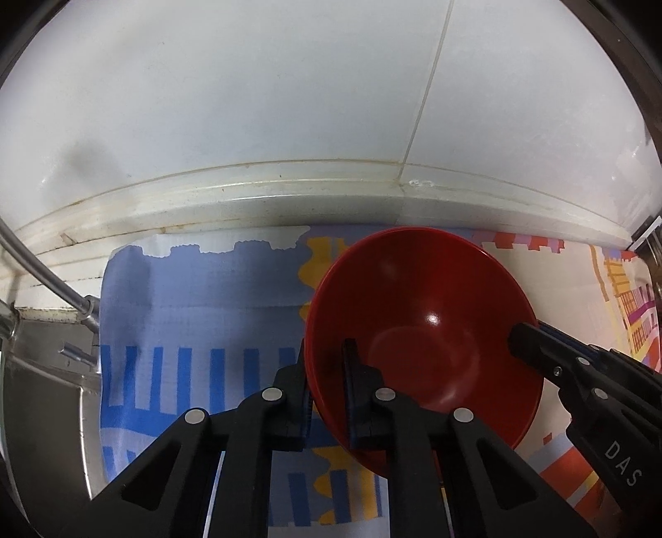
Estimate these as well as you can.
Along the camera's viewing axis, the white tiled wall at pixel 290,104 is 4.5 in out.
Of the point at 285,316 and the point at 387,82, the more distant from the viewpoint is the point at 285,316.
The distance of the red bowl at pixel 422,323 from the colourful patterned mat at pixel 199,315 is about 5.5 in.
The point at 419,346 lies at roughly 5.4 in from the camera.
